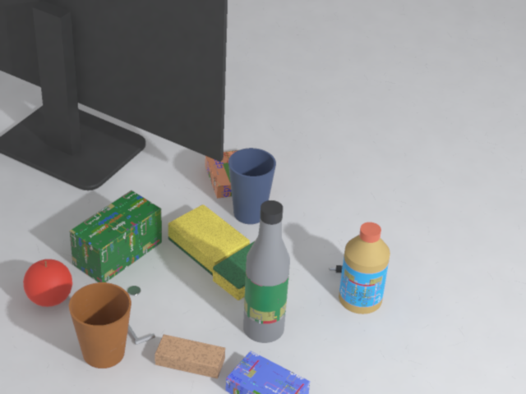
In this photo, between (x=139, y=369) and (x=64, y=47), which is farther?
(x=64, y=47)

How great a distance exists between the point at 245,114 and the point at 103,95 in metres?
0.314

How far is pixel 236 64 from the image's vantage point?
2094 mm

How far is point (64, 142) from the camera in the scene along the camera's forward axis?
1.830 meters

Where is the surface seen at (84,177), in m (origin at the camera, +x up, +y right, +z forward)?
(0.032, -0.296, 1.798)

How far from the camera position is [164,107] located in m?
1.692

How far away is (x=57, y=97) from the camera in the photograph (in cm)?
177.5

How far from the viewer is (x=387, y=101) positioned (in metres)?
2.023

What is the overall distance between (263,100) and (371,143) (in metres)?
0.226

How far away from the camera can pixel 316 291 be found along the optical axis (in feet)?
5.363

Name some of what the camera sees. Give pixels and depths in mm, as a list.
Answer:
- monitor [115,76]: 1713 mm
- bottle [364,271]: 1547 mm

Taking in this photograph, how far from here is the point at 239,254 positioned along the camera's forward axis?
164.4 centimetres

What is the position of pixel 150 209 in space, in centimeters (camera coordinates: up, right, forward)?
(-1.9, -17.1, 165.0)

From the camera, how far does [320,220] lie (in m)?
1.759

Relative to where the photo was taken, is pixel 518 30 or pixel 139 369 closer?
pixel 139 369

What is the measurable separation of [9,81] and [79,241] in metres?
0.537

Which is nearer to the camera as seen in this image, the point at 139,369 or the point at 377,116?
the point at 139,369

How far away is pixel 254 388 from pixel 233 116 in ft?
2.141
